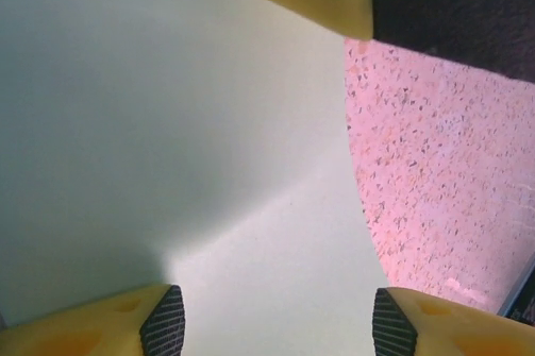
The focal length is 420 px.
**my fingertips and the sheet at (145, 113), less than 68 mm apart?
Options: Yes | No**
Yes

